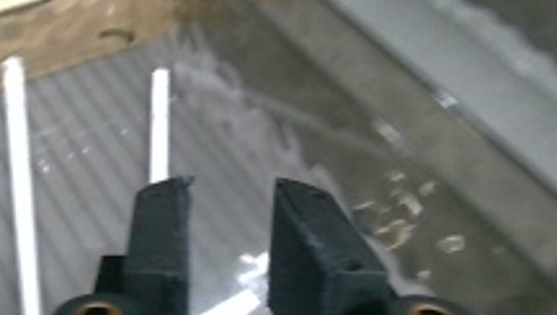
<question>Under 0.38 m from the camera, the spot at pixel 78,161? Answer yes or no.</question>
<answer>yes</answer>
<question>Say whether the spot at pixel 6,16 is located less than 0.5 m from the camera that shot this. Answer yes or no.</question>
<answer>yes</answer>
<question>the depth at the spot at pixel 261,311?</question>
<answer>Estimated at 0.212 m.</answer>
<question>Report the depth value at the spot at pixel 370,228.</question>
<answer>Roughly 0.202 m.</answer>
